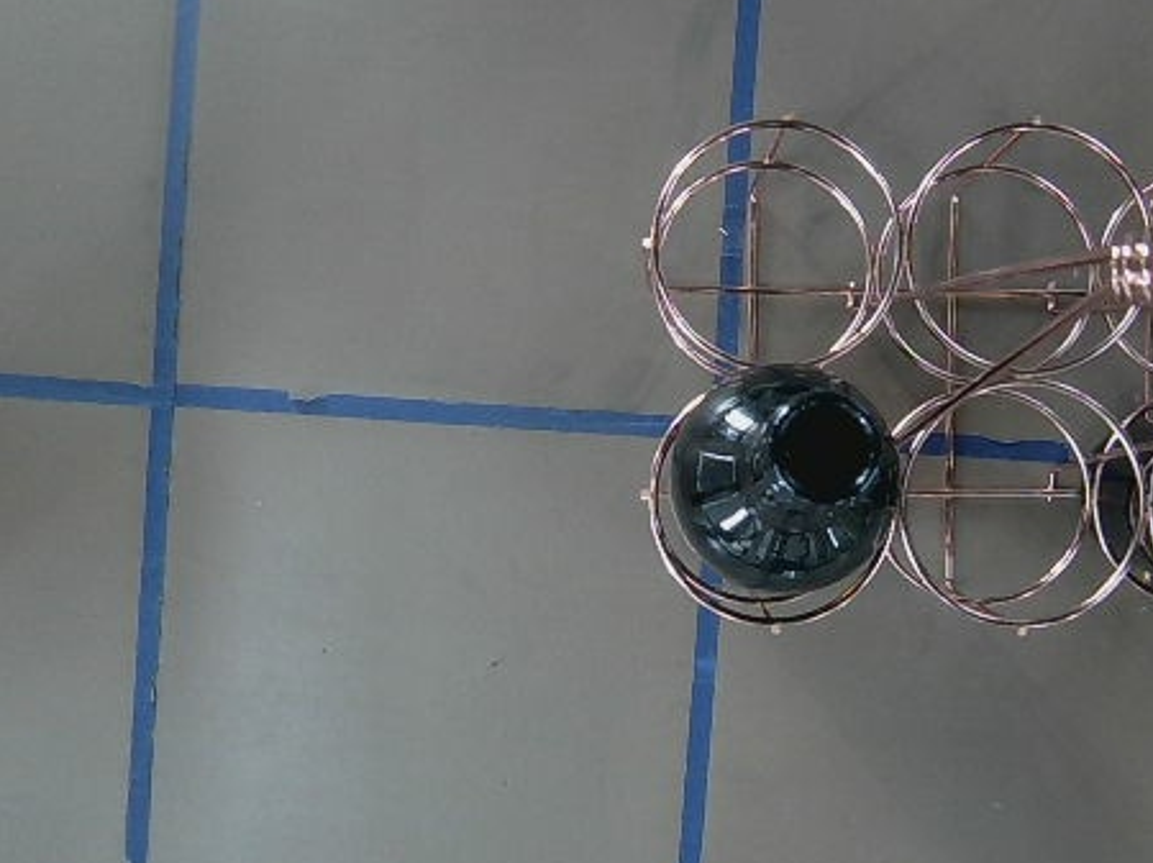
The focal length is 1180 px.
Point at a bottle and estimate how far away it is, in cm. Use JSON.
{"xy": [785, 454], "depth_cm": 26.7}
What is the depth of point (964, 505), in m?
0.521
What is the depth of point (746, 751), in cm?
52.4
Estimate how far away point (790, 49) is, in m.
0.515
